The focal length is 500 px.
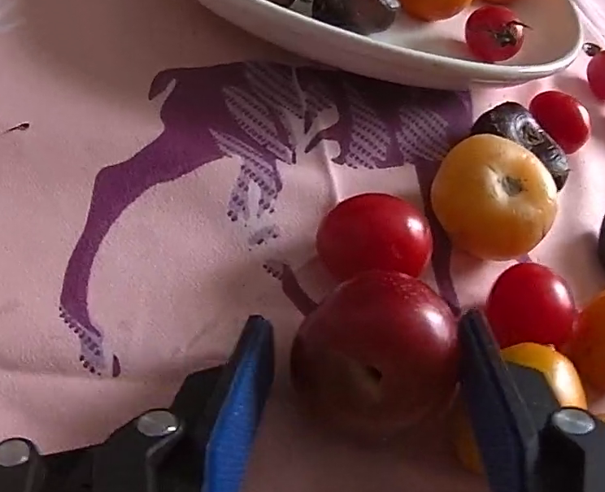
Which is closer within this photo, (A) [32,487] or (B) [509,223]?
(A) [32,487]

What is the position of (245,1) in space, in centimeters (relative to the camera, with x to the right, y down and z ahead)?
(-2.2, -8.6, 16.1)

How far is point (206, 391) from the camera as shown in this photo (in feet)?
0.32

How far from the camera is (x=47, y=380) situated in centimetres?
11.6

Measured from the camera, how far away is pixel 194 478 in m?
0.07

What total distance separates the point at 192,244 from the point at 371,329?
67mm

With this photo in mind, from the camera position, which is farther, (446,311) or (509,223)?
(509,223)

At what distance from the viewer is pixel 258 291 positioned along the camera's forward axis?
0.475 ft

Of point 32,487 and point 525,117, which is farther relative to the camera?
point 525,117

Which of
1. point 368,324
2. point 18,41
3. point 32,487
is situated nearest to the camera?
point 32,487

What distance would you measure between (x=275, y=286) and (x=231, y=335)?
21 mm

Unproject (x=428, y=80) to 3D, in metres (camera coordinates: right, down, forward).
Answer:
(0.048, -0.064, 0.182)

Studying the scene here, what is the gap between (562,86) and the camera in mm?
250

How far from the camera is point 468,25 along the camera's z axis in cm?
22.0

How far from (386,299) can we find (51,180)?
0.367 feet

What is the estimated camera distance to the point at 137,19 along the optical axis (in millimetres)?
198

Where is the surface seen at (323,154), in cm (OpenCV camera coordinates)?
(0.7, -3.3, 17.9)

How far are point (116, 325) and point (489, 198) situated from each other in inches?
4.58

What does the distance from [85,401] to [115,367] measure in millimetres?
12

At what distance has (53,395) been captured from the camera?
11.4 cm

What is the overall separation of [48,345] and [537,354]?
0.13 metres

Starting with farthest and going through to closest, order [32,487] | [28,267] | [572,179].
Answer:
1. [572,179]
2. [28,267]
3. [32,487]

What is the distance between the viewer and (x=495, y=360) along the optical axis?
9.6 centimetres
